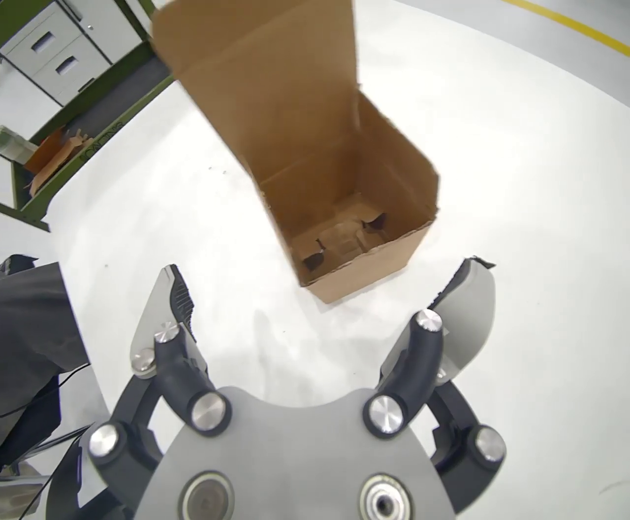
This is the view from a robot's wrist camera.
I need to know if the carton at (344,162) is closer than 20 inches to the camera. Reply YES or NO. YES
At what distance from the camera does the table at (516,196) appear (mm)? Looks like 195 millimeters.
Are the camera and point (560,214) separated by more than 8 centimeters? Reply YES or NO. YES
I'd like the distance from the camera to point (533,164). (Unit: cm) Its depth is about 19.9 centimeters.
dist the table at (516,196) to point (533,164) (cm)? 3.9 centimeters
